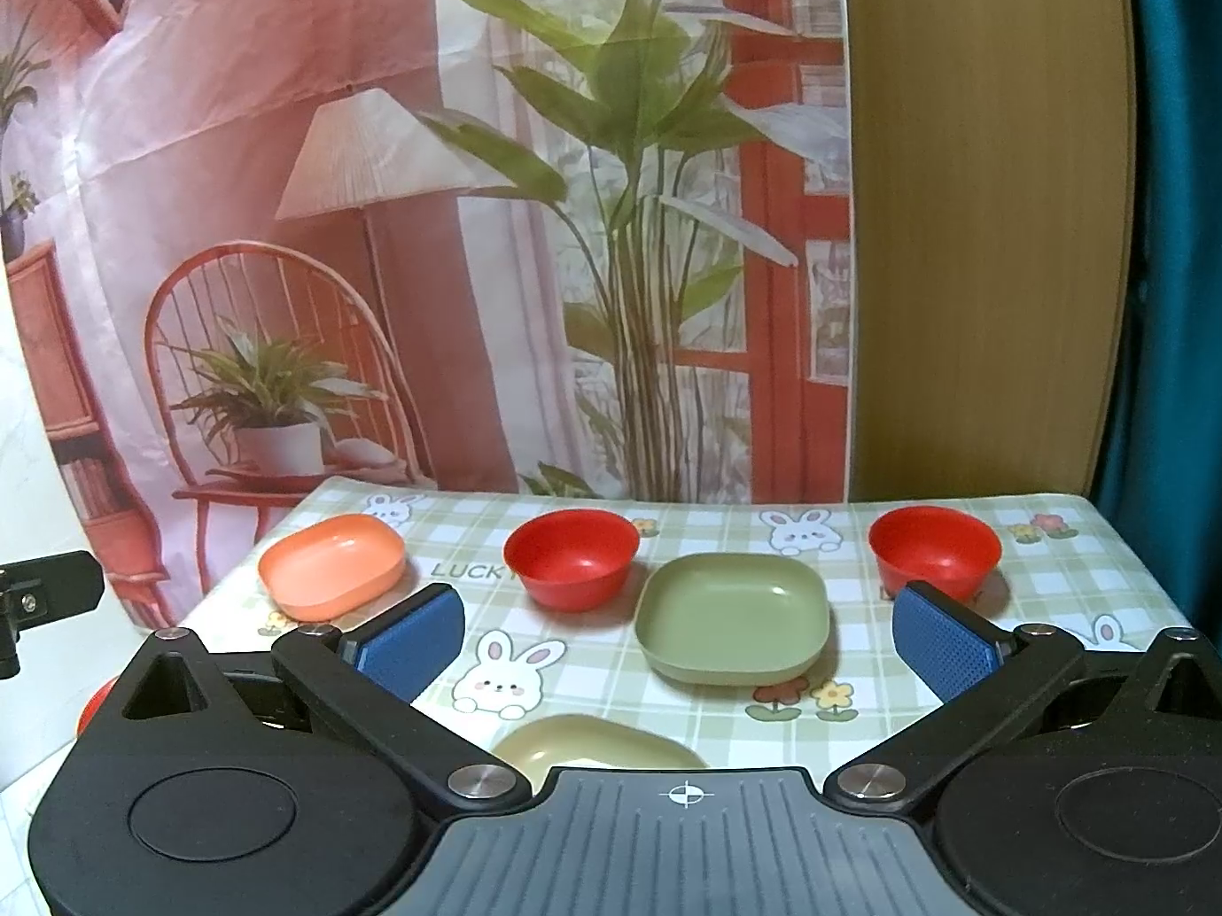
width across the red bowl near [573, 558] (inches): 4.3
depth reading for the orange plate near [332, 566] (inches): 23.3
